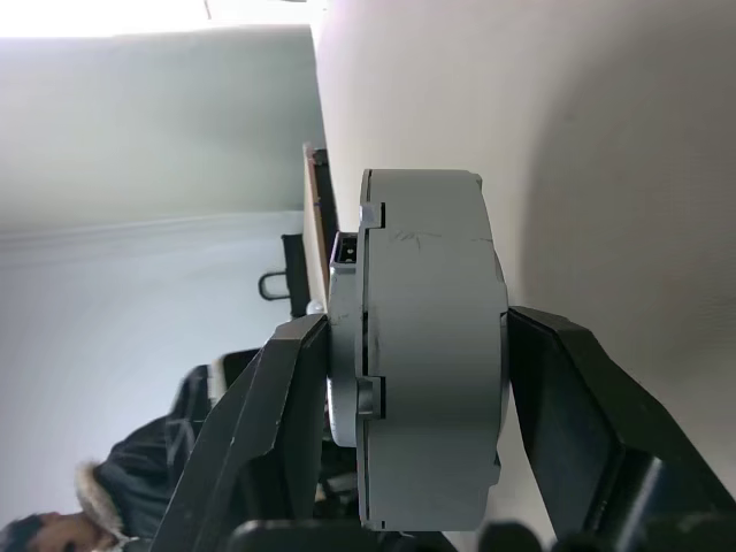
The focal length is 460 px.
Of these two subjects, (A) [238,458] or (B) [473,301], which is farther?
(B) [473,301]

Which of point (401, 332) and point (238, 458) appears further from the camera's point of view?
point (401, 332)

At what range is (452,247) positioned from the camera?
94mm

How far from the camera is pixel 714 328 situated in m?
0.080

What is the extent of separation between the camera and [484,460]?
88 mm

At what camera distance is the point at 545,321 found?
0.084 meters

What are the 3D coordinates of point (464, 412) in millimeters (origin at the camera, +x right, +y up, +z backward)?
(19, -25, -83)

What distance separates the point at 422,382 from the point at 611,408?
31mm

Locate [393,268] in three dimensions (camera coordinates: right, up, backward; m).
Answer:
(0.006, 0.002, -0.090)

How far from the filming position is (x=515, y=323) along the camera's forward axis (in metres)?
0.091

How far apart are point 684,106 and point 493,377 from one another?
6.4cm

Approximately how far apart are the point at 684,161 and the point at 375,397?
0.075 m

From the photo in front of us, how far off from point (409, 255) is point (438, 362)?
0.023 m

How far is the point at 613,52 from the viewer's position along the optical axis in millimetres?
101

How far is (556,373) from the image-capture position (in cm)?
7.6

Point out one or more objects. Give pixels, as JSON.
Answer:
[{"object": "dark jacket", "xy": [140, 469]}]

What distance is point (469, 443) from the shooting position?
0.281ft
